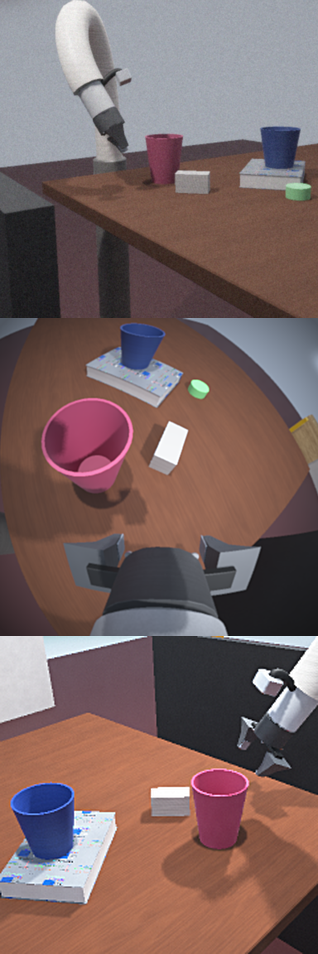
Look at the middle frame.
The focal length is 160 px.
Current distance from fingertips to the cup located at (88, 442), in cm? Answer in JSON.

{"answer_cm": 16}

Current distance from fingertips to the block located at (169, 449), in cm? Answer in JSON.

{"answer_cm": 13}

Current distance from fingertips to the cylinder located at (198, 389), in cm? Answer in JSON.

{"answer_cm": 33}

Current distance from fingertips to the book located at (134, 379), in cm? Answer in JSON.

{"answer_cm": 29}

